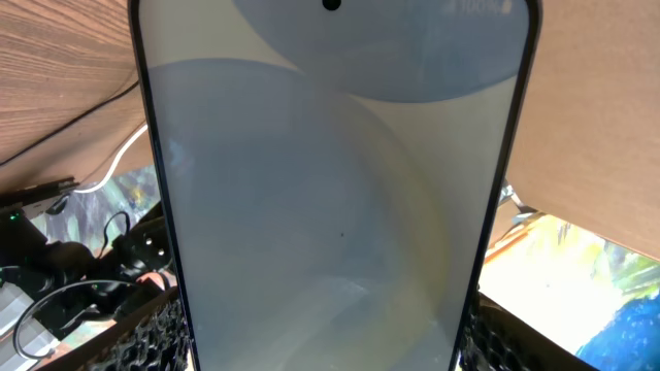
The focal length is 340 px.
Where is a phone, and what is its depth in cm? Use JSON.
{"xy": [333, 104], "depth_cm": 6.9}
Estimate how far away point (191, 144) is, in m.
0.07
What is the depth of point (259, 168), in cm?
7.4
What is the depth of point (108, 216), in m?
1.10
